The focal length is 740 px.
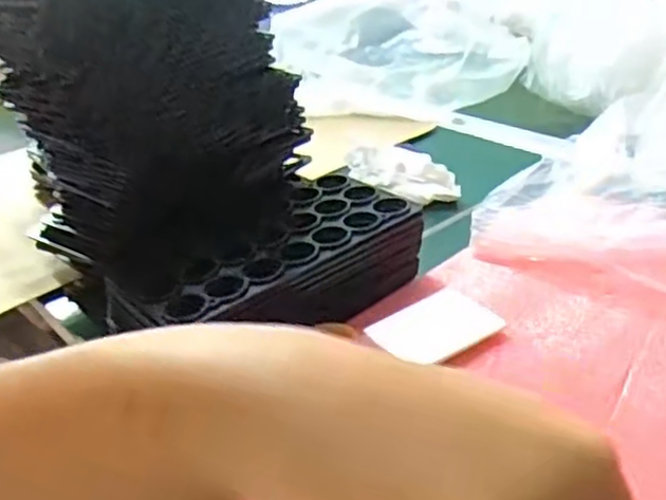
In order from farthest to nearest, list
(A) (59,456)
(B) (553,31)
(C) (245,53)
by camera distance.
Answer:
1. (B) (553,31)
2. (C) (245,53)
3. (A) (59,456)

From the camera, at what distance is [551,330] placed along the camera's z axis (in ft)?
1.48

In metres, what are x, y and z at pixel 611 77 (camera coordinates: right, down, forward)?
(0.248, -0.154, 0.654)

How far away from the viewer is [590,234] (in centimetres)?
50.4

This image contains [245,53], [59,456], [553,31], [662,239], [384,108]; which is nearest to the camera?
[59,456]

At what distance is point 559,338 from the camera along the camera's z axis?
44.2 cm

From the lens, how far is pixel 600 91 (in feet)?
2.18

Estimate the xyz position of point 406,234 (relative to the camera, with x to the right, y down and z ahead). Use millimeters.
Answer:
(50, -11, 499)

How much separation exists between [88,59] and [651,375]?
1.338 ft

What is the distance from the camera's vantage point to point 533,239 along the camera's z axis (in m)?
0.52

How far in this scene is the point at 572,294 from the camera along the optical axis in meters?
0.48

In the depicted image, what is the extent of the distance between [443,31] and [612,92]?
8.33 inches

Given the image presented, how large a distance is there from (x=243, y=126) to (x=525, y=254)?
26.1cm

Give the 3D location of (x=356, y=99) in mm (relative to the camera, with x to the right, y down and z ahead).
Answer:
(28, -176, 865)

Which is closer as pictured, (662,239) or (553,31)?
(662,239)

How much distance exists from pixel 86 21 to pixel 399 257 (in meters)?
0.26

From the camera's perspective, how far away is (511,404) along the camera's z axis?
156mm

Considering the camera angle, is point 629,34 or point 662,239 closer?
point 662,239

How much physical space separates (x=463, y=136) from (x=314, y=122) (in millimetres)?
190

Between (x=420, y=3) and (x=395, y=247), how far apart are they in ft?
1.34

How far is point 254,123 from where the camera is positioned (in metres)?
0.63

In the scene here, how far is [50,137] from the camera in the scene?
0.56 m

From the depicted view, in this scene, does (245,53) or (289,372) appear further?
(245,53)
